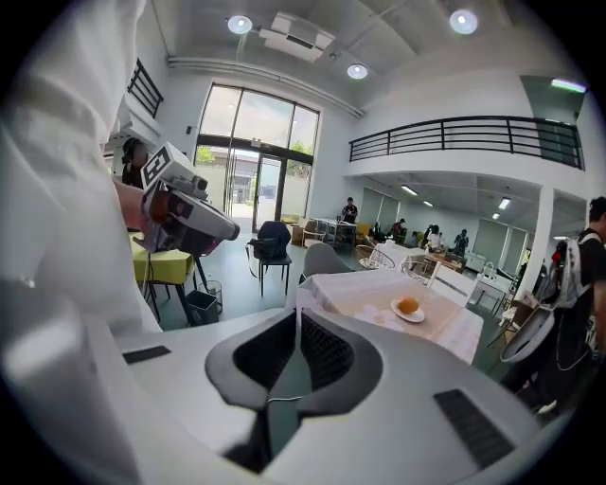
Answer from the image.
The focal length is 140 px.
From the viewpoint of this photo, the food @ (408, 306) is 0.45m away.
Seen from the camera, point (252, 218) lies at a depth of 4.10m.
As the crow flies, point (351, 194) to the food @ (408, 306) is 5.16m.
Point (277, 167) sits 4.03m from the camera.
